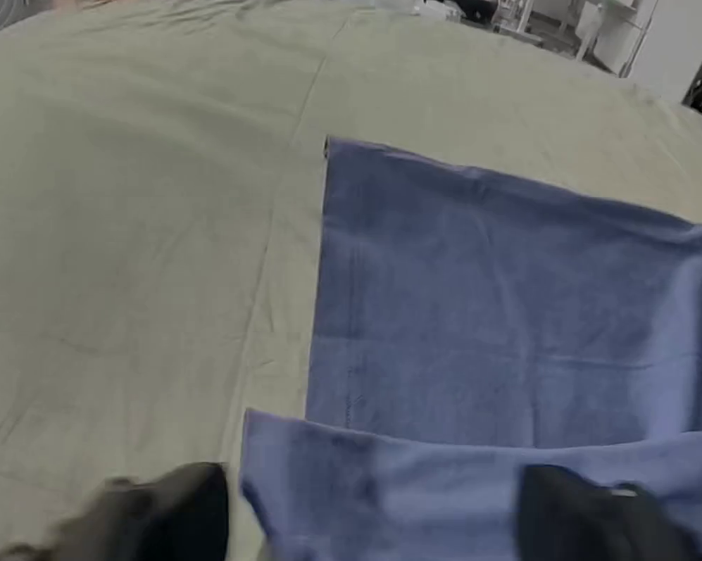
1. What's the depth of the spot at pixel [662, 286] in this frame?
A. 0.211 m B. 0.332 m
A
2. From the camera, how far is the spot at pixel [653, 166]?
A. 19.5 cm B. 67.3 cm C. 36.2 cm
C
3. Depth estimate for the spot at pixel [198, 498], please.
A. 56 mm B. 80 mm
B
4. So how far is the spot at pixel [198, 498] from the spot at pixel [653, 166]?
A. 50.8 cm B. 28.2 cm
A
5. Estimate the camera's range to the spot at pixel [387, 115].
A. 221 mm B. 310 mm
B
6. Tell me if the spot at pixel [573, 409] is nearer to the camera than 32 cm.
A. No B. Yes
B
